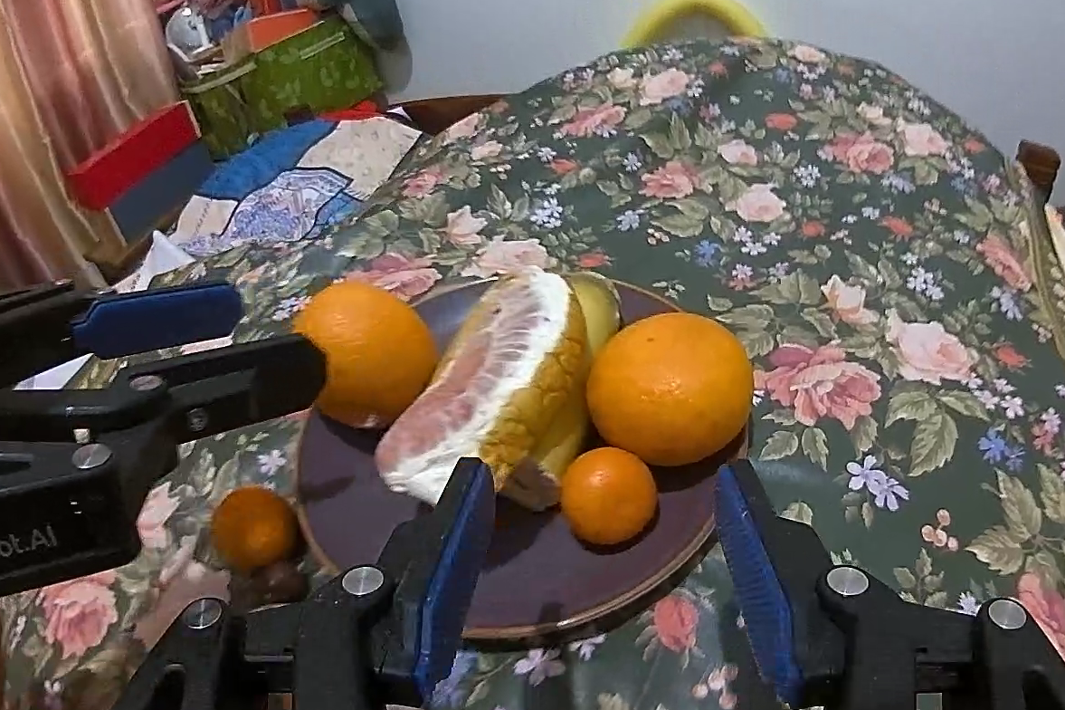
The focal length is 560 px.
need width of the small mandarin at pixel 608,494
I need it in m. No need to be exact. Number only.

0.03

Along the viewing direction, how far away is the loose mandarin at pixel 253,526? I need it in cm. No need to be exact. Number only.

18

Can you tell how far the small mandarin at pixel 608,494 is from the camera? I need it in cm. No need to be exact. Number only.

18

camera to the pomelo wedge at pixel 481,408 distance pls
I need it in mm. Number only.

176

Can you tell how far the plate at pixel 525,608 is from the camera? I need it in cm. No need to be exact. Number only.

17

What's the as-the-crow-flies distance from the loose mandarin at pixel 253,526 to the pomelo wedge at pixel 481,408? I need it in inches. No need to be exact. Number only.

4

